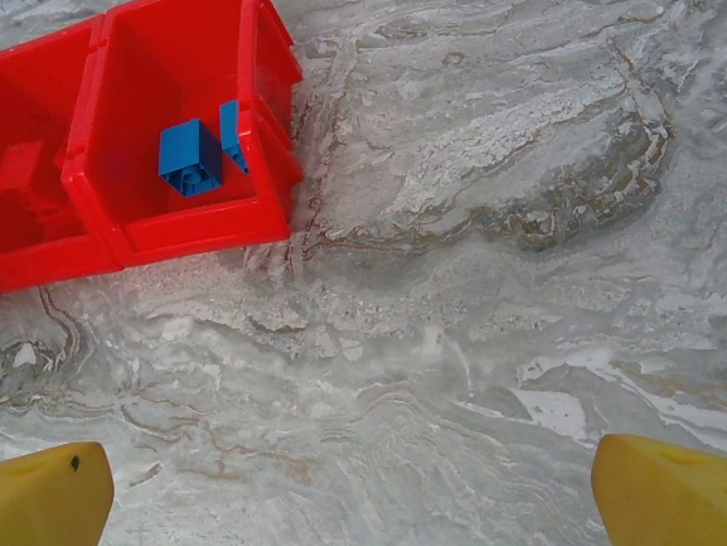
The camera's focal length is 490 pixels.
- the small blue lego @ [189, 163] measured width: 0.04 meters
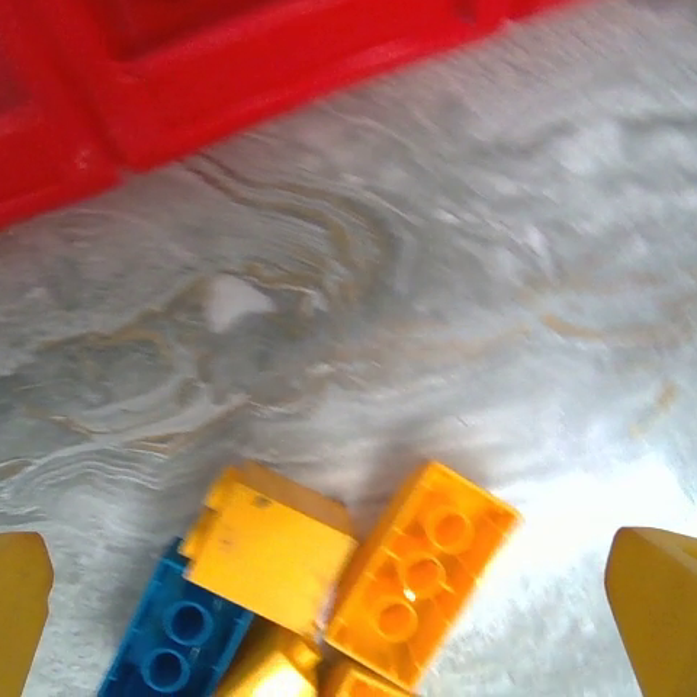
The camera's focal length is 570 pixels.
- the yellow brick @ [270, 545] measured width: 0.04 meters
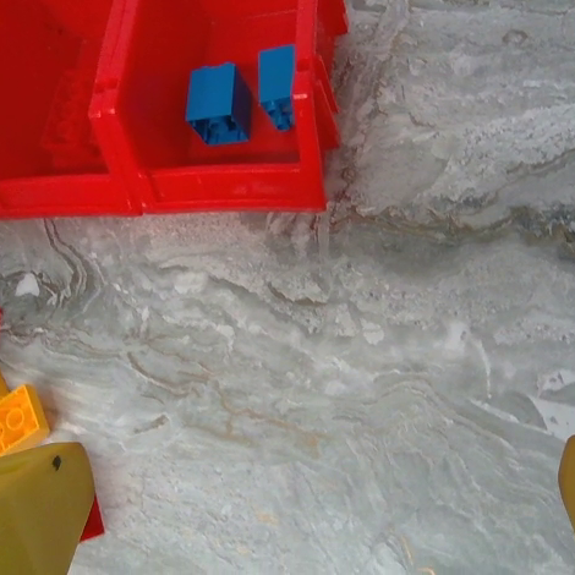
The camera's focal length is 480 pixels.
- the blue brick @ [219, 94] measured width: 0.04 meters
